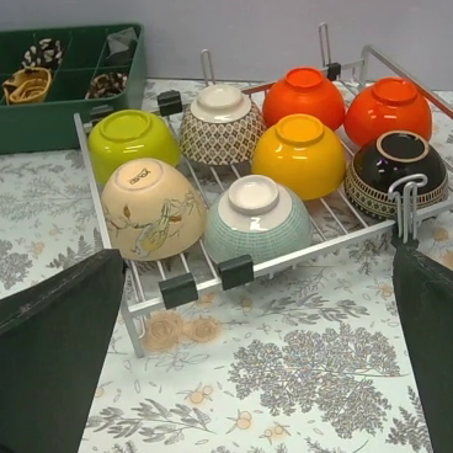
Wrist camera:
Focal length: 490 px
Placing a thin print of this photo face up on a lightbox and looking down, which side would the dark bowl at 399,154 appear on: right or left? Right
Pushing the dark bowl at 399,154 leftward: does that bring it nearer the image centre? Yes
